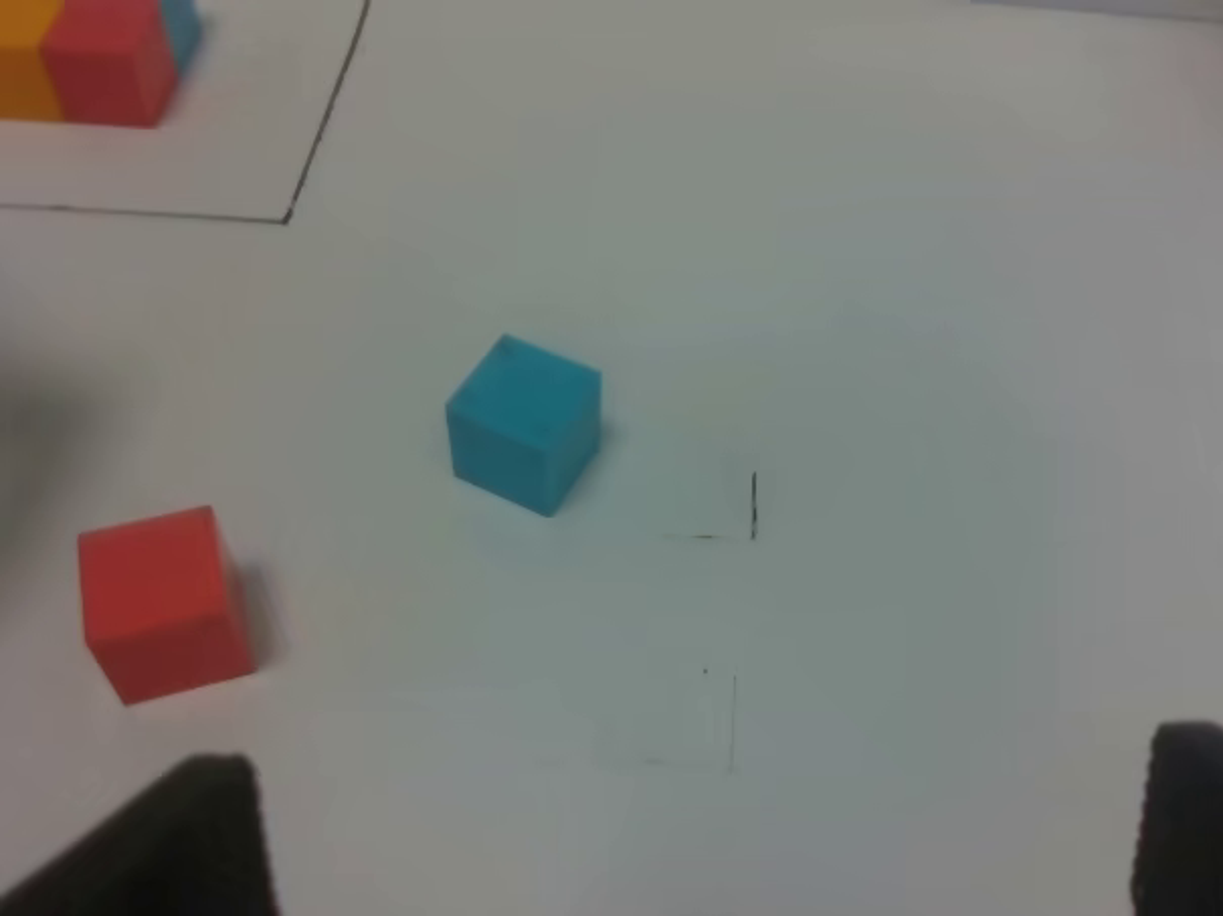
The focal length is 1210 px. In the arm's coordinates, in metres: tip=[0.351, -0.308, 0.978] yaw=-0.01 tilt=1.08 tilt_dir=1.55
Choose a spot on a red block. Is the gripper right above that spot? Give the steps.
Red block: pixel (164, 599)
Going straight down, the gripper lands: below the image
Offset right in the image: about -0.141 m
Offset up in the image: about 0.156 m
Image right, in the arm's axes = (cos(yaw), sin(yaw)) = (cos(-0.01), sin(-0.01)) = (1.000, -0.010)
Image up, in the arm's axes = (-sin(yaw), cos(yaw)) = (0.010, 1.000)
Move = offset right * image right + offset up * image up = -0.141 * (1.000, -0.010) + 0.156 * (0.010, 1.000) = (-0.139, 0.157) m
New position = tip + move = (0.351, -0.308) + (-0.139, 0.157) = (0.212, -0.151) m
Length of the move = sqrt((-0.139)^2 + 0.157^2) = 0.210 m
Lined up (within 0.02 m)? 0.210 >= 0.02, so no
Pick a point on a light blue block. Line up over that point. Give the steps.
Light blue block: pixel (522, 423)
Going straight down, the gripper lands: below the image
Offset right in the image: about -0.038 m
Offset up in the image: about 0.231 m
Image right, in the arm's axes = (cos(yaw), sin(yaw)) = (cos(-0.01), sin(-0.01)) = (1.000, -0.010)
Image up, in the arm's axes = (-sin(yaw), cos(yaw)) = (0.010, 1.000)
Move = offset right * image right + offset up * image up = -0.038 * (1.000, -0.010) + 0.231 * (0.010, 1.000) = (-0.036, 0.231) m
New position = tip + move = (0.351, -0.308) + (-0.036, 0.231) = (0.315, -0.077) m
Length of the move = sqrt((-0.036)^2 + 0.231^2) = 0.234 m
Lined up to begin with (within 0.02 m)? 0.234 >= 0.02, so no
